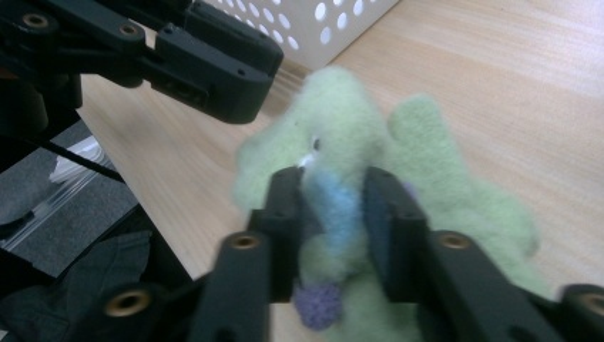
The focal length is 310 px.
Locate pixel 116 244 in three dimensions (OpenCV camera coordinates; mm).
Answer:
(-166, 66, 276)

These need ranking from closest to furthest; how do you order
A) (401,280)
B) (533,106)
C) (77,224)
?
(401,280) → (533,106) → (77,224)

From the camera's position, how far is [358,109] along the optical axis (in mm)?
92

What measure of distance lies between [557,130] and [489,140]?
28 millimetres

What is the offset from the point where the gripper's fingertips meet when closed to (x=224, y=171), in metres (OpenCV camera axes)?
(-0.054, -0.006, 0.070)

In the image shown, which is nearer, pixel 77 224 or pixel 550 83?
pixel 550 83

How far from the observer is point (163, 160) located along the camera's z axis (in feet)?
0.664

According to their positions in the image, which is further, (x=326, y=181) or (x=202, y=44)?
(x=202, y=44)

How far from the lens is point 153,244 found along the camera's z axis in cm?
26.3

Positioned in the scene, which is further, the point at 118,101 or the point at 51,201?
the point at 51,201

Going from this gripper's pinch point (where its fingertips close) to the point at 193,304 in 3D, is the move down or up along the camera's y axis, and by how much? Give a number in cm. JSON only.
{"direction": "down", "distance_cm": 1.9}

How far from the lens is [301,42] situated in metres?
0.183

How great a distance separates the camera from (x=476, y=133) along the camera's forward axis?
15.0cm

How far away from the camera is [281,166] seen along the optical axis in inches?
3.78

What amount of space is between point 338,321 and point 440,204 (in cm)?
4.6

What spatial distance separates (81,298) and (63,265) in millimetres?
1035

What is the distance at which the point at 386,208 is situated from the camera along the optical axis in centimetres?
7.0

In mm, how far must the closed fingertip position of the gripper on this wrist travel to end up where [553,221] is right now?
92

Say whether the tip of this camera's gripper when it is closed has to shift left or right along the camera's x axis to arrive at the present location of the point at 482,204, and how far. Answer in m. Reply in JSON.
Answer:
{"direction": "right", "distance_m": 0.045}

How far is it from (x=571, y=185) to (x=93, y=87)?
0.346 meters

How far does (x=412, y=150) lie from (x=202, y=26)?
8.2 centimetres

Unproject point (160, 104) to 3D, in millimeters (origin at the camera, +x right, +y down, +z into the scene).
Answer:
(-108, -51, 236)

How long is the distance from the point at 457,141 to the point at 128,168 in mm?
201

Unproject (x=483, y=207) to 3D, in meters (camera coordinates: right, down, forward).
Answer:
(0.054, 0.011, 0.092)

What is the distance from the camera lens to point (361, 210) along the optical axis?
83mm

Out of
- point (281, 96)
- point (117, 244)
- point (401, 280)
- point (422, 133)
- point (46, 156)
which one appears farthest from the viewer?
point (46, 156)

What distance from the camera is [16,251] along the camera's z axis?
1144mm
